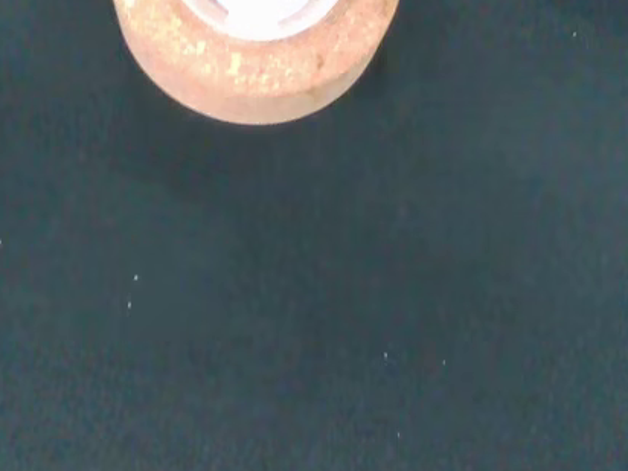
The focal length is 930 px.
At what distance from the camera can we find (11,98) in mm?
259

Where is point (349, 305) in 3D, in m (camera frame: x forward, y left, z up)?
(0.263, -0.010, -0.020)

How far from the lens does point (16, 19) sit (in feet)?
0.862

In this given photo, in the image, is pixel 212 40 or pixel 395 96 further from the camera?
pixel 395 96

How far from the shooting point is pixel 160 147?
0.861 ft

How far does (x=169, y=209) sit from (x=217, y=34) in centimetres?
5.2

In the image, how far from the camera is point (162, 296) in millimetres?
256

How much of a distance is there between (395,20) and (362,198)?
0.183 feet

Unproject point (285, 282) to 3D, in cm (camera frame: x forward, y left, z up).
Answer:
(26.1, 0.8, -1.3)

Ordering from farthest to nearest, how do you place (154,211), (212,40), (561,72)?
(561,72) → (154,211) → (212,40)

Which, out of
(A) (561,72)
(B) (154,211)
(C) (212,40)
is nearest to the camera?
(C) (212,40)

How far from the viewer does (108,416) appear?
0.819 ft

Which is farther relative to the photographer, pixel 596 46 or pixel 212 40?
pixel 596 46

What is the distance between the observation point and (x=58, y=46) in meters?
0.263

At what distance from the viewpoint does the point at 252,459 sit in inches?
9.95

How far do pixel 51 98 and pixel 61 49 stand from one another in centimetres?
1.5

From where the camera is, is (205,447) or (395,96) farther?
(395,96)

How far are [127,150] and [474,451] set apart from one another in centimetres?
12.9

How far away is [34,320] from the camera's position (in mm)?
251

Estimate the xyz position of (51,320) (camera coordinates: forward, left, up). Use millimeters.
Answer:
(251, 70, -23)

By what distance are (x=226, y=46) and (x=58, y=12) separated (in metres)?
0.057

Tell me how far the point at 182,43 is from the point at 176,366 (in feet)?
0.283

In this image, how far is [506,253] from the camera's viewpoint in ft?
0.889
